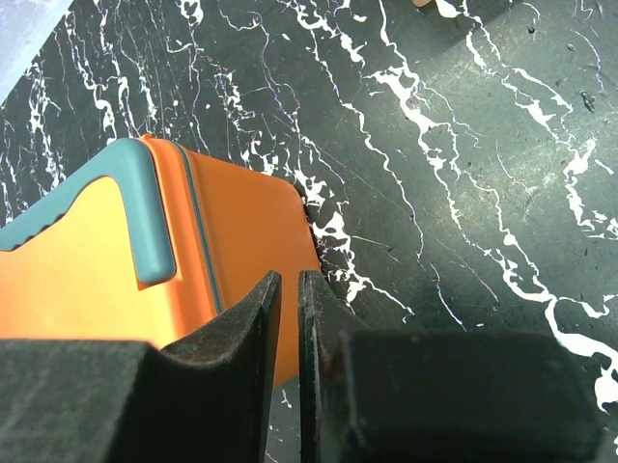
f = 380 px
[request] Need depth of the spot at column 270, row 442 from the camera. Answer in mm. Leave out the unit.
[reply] 327
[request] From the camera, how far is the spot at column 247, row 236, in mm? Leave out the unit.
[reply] 232
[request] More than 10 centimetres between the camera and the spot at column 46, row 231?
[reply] Yes.
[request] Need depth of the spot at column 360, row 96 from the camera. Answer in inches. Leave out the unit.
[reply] 11.5
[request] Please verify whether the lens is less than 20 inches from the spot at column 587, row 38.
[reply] Yes.
